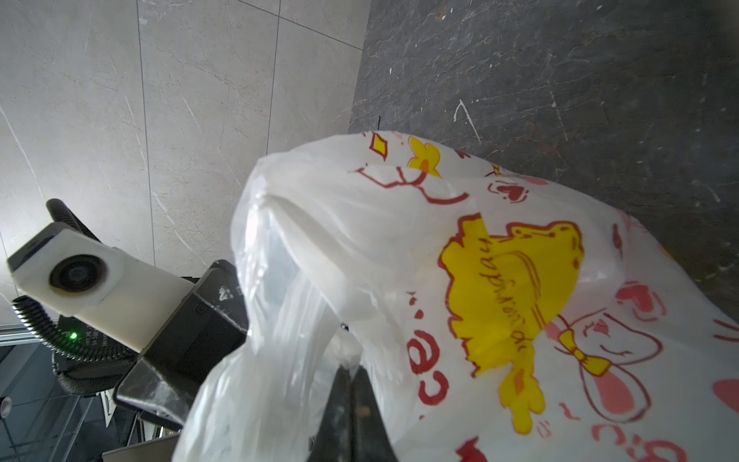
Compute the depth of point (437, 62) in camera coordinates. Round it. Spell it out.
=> Thirty-seven centimetres.
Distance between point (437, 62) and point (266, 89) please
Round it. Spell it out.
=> Forty-one centimetres.
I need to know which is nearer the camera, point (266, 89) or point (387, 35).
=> Point (387, 35).
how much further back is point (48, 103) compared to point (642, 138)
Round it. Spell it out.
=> Twenty-nine centimetres.
